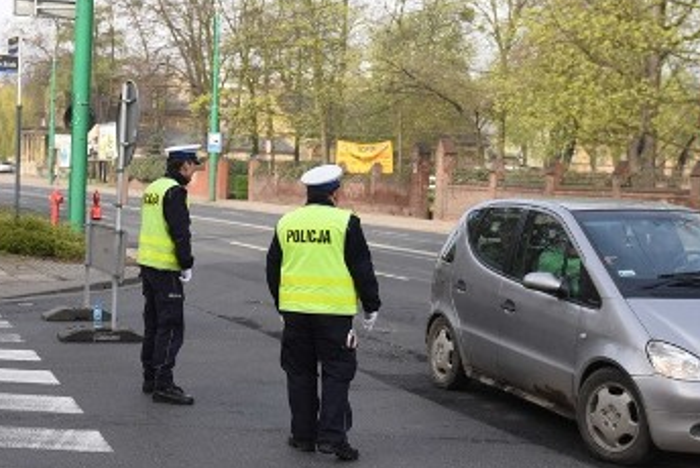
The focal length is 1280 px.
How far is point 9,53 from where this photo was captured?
67.8ft

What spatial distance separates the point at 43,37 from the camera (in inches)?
2770

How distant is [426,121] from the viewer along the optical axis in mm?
64088

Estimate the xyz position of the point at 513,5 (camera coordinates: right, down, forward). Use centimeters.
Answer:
(683, -957, 5373)

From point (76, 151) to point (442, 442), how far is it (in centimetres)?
1377

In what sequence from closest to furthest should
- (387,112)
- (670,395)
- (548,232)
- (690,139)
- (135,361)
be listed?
1. (670,395)
2. (548,232)
3. (135,361)
4. (690,139)
5. (387,112)

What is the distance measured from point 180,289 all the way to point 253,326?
16.1 feet

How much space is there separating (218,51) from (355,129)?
419 inches

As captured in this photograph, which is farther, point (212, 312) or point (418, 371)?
point (212, 312)

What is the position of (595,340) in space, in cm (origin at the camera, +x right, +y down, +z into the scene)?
(146, 64, 770)

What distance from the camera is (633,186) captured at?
38013 mm

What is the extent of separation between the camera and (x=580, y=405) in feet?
25.5

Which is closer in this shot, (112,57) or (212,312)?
(212,312)

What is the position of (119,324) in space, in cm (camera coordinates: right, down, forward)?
(-237, 93, 1308)

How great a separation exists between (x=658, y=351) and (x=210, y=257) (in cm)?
1733

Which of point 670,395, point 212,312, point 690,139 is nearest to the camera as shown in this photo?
point 670,395

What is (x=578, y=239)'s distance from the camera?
8.19m

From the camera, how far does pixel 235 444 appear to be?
7669 millimetres

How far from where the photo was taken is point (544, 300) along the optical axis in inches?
327

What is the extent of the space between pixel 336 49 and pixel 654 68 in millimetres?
22493

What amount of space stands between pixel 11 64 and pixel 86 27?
4.45 ft

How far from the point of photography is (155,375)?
29.9 ft
